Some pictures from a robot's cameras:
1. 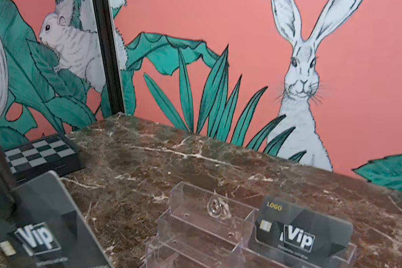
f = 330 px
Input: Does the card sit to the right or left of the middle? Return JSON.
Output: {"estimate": "right"}
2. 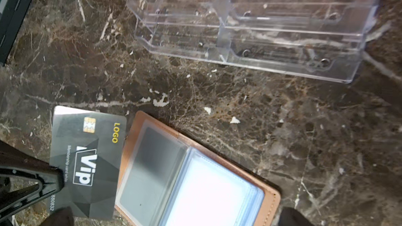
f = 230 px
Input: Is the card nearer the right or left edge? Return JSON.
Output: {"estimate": "left"}
